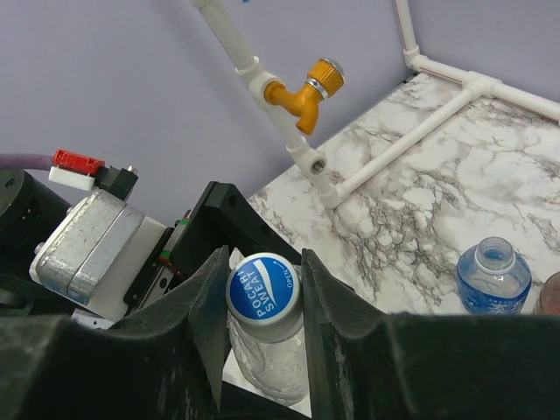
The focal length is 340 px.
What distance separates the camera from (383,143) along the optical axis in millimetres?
700

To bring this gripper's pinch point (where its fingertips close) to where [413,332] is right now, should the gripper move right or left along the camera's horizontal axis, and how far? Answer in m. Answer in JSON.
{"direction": "right", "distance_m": 0.019}

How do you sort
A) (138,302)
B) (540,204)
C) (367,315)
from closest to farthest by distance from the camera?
1. (367,315)
2. (138,302)
3. (540,204)

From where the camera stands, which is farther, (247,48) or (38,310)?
(247,48)

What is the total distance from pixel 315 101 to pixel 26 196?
0.927 ft

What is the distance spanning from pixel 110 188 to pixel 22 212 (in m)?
0.08

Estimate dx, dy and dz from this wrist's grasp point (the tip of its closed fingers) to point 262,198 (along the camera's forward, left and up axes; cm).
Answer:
(61.8, 3.8, 5.1)

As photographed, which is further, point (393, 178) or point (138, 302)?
point (393, 178)

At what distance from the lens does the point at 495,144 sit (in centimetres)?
58.5

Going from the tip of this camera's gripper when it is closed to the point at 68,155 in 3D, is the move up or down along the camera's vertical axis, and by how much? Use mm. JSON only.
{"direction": "up", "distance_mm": 46}

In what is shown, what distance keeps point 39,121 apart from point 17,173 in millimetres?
445

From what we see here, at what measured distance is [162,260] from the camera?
0.19 metres

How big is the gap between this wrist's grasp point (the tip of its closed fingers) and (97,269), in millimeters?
71

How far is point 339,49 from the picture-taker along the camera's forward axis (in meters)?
0.71

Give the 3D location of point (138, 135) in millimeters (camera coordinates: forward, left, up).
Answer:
(631, 266, 143)

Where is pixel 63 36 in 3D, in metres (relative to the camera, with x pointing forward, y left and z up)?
(0.500, 0.324, 0.260)

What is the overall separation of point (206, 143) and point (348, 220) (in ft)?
1.06

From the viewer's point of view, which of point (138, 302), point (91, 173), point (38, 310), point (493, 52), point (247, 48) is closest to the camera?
point (91, 173)

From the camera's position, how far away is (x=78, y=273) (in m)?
0.14

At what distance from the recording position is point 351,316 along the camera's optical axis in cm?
7.7

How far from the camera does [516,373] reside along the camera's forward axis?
0.03 m

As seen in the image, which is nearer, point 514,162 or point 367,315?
point 367,315

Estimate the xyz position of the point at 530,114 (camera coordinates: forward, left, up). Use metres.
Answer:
(0.588, -0.431, 0.171)

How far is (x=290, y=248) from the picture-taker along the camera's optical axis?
9.44 inches

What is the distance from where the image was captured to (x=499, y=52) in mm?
593

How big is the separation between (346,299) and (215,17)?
383mm

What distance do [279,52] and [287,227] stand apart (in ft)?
1.11
